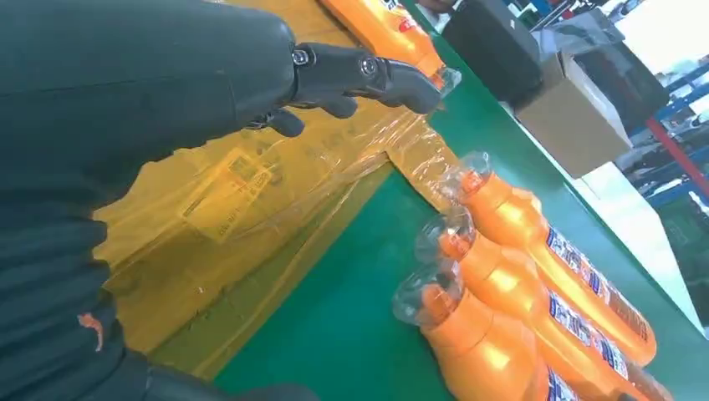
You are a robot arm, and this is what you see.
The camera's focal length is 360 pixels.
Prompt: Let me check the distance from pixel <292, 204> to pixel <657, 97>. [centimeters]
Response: 170.0

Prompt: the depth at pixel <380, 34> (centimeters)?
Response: 43.3

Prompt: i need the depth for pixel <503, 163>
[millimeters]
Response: 580

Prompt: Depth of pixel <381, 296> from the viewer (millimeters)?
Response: 290

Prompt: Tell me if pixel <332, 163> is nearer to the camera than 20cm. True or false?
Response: False

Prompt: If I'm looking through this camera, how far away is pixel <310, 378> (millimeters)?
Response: 221

